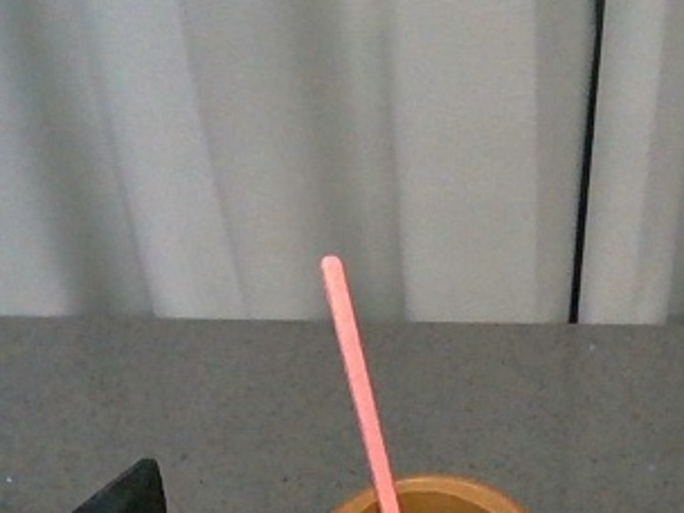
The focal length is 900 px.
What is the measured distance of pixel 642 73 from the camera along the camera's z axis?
55.0cm

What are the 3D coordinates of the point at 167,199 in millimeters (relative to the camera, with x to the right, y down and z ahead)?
(-122, -40, 654)

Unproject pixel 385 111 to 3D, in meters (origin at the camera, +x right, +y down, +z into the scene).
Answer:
(0.031, -0.099, 0.618)

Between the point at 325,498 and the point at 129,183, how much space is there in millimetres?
280

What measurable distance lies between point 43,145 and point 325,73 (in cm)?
21.1

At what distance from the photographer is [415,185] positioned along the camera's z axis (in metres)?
0.619

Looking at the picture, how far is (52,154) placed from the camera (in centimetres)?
67.1

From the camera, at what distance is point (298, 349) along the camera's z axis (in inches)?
25.34

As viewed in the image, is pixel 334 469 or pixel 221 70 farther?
pixel 221 70

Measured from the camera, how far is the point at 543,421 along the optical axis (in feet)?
1.808

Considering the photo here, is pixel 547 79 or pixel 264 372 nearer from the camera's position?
pixel 547 79

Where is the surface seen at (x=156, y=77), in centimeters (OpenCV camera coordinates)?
(-11.8, -11.5, 59.8)

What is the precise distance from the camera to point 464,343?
2.085 ft

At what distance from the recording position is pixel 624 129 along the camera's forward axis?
1.887ft

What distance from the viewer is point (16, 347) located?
67.9cm

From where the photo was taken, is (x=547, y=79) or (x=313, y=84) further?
(x=313, y=84)

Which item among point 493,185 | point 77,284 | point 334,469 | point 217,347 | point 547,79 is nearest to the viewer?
point 334,469

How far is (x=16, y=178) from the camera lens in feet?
2.187

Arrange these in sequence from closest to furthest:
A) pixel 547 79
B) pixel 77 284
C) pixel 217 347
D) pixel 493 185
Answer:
pixel 547 79 → pixel 493 185 → pixel 217 347 → pixel 77 284

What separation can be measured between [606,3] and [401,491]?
35.9cm

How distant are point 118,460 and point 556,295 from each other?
0.324 metres

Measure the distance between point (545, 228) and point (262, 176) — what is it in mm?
200

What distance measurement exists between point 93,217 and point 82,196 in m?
0.020
